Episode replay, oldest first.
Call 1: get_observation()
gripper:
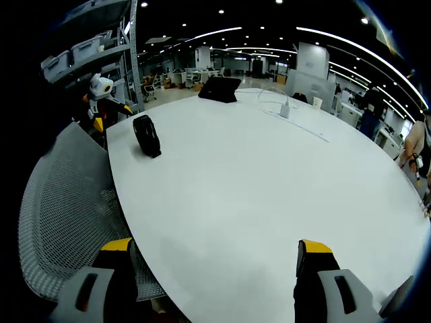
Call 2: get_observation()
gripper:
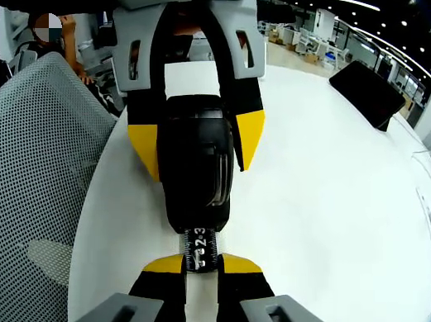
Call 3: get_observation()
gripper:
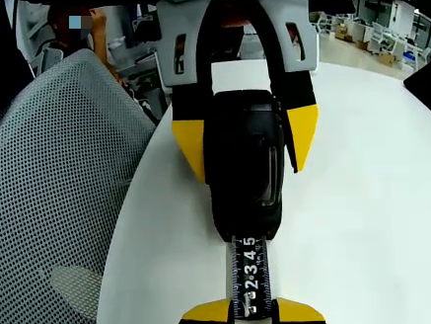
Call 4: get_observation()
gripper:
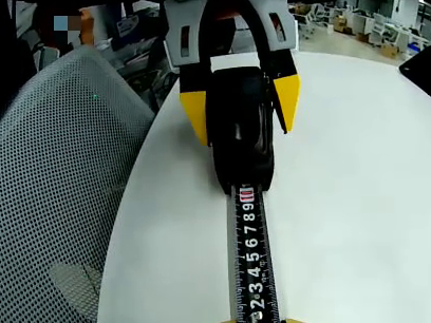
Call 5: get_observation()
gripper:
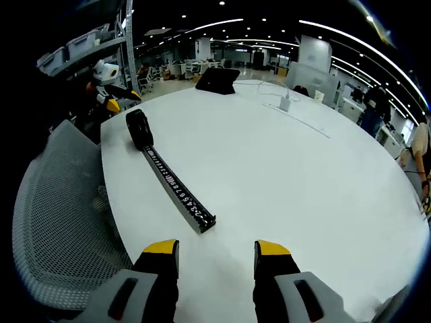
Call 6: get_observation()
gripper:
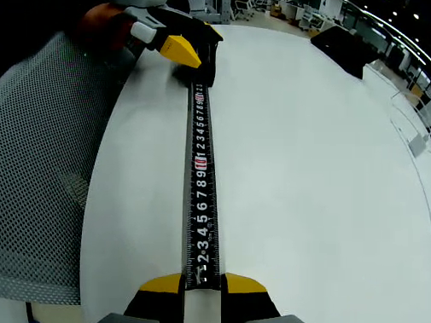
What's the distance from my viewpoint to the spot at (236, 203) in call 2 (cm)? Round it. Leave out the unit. 15
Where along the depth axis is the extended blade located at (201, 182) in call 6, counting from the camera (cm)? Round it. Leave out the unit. 14
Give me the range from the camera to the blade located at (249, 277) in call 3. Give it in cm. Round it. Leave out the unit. 11
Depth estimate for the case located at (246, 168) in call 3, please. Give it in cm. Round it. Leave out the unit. 11
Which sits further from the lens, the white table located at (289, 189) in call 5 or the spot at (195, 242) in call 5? white table located at (289, 189) in call 5
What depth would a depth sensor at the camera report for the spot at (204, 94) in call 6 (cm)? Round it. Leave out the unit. 21
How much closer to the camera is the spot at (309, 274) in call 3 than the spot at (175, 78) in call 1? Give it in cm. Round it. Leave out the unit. 373
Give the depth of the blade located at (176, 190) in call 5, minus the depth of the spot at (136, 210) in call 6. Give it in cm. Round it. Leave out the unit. 7
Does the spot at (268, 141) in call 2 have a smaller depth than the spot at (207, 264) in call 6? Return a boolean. false
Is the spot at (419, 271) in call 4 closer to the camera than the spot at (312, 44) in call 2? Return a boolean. true
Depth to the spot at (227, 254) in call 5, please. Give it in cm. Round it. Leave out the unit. 16
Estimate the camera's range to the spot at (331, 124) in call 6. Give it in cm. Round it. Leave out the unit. 22
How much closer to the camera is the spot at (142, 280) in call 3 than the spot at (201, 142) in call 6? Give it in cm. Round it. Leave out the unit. 3
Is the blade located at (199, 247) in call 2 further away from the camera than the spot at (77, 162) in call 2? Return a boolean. false
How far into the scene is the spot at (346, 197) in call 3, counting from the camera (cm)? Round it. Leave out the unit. 15
